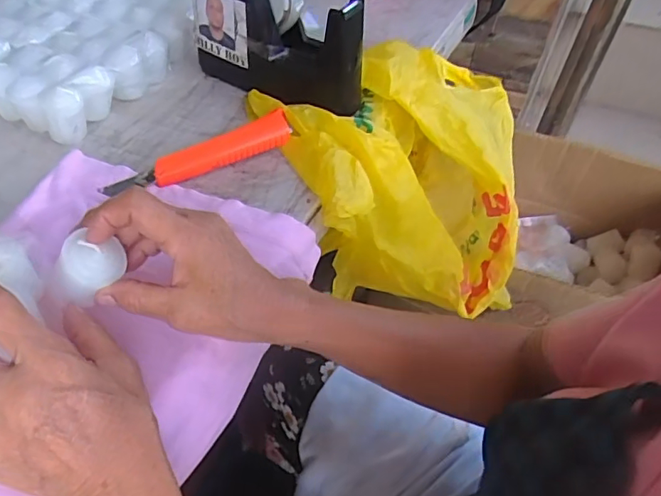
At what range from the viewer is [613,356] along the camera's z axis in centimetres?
27.2

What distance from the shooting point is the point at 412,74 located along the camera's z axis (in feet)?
1.66

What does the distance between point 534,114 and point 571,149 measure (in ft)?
1.92

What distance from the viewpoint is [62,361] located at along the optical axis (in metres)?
0.24

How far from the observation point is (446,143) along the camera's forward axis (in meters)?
0.50

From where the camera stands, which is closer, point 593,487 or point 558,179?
point 593,487

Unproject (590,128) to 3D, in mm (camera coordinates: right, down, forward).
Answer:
(588, -275, 1258)

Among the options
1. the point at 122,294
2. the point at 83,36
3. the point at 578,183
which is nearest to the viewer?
the point at 122,294

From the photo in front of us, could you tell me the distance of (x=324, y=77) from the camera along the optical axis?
0.47 m

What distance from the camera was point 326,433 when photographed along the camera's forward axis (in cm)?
46.3

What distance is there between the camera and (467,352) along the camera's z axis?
35.1 cm

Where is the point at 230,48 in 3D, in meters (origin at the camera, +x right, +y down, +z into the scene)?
(-0.099, -0.194, 0.493)

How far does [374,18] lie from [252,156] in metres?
0.28

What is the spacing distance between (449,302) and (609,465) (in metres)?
0.33

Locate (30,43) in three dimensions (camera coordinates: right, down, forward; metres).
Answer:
(-0.309, -0.211, 0.498)

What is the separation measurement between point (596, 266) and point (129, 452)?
772 mm

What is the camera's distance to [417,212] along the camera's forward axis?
19.58 inches

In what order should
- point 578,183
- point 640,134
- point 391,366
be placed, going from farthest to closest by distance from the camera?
point 640,134
point 578,183
point 391,366

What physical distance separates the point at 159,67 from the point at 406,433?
43.1cm

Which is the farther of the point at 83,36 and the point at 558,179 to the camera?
the point at 558,179

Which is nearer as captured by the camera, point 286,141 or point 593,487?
point 593,487

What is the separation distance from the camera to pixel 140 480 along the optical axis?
24.1 cm

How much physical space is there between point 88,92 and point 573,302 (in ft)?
1.83
